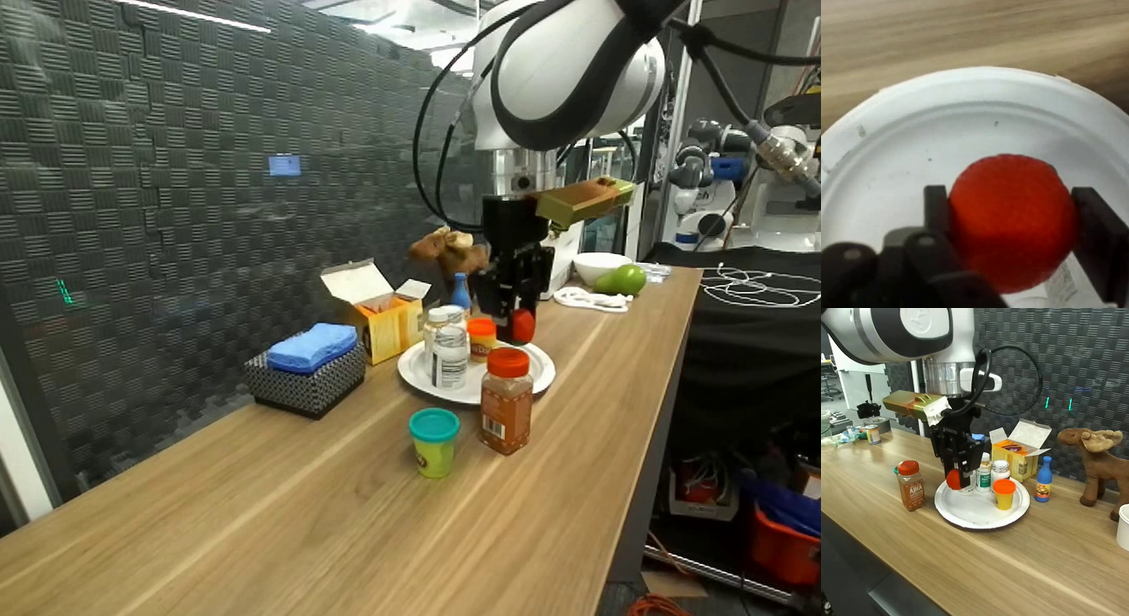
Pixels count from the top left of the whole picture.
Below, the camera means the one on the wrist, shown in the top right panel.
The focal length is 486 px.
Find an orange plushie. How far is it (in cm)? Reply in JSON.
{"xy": [1014, 244], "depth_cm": 14.6}
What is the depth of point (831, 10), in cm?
23.3
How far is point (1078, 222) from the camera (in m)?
0.158
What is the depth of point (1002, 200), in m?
0.148
